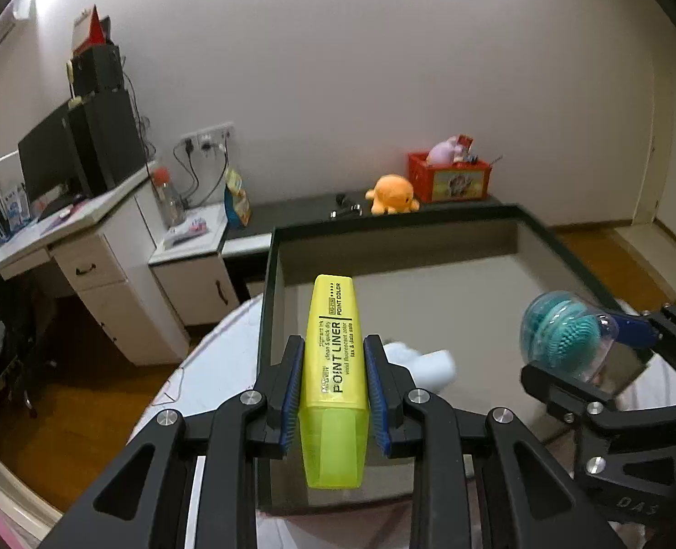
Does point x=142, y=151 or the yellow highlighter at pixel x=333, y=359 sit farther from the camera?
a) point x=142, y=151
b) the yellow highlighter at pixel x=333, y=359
a) point x=142, y=151
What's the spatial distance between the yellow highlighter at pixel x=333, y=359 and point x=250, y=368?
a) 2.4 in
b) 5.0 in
b) 5.0 in
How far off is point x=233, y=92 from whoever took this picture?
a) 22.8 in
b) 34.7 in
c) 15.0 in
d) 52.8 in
b) 34.7 in
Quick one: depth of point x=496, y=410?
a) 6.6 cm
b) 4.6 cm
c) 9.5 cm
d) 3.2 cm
a) 6.6 cm
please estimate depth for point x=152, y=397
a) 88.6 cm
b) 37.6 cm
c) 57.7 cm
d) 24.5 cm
a) 88.6 cm
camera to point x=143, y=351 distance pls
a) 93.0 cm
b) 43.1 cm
a) 93.0 cm
